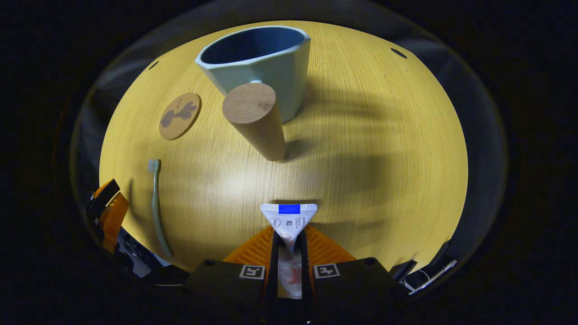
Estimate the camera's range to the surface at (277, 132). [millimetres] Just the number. 60
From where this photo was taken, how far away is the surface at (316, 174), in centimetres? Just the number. 12.7
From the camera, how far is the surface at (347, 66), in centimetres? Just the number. 14.1
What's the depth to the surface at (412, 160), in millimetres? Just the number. 124
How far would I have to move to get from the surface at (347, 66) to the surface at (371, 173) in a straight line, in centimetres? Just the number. 16.3
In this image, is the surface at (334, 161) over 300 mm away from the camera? Nope.
